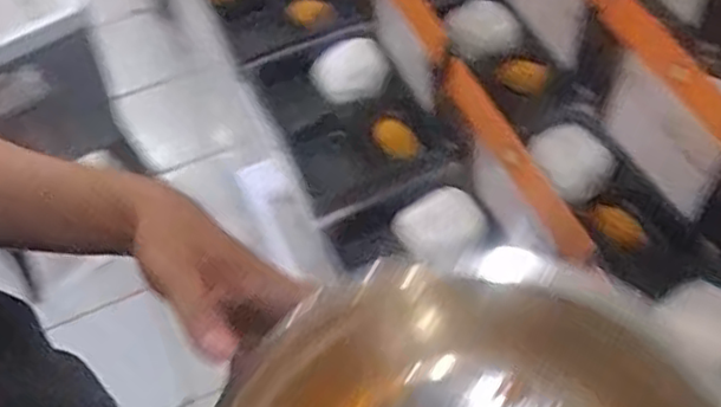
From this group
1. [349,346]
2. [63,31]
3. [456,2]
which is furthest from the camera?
[63,31]

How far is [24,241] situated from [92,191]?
0.238 ft

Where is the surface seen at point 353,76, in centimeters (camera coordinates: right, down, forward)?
(-0.8, -15.5, 93.2)

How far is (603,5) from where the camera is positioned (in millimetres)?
780

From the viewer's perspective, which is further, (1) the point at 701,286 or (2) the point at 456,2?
(2) the point at 456,2

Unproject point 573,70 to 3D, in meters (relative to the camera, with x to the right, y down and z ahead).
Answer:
(0.242, -0.151, 0.865)

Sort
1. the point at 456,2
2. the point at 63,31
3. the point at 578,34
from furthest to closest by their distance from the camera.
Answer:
the point at 63,31 > the point at 456,2 > the point at 578,34

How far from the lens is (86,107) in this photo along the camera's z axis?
1.29 meters

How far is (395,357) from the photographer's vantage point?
39.3 centimetres

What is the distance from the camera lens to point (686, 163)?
2.430 feet

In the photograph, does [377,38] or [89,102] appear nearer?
[377,38]

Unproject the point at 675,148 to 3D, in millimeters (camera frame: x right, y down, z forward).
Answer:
(308, -54, 747)

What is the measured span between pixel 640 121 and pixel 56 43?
95.5 centimetres

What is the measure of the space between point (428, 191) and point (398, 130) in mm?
90

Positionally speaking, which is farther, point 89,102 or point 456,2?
point 89,102

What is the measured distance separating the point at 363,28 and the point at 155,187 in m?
0.55

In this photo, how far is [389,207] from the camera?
34.00 inches

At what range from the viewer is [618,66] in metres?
0.78

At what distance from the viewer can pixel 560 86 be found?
889mm

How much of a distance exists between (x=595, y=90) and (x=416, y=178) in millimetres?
217

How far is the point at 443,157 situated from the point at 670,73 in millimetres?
253

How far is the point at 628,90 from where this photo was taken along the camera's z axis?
772 millimetres

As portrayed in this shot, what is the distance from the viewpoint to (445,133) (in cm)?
85.9
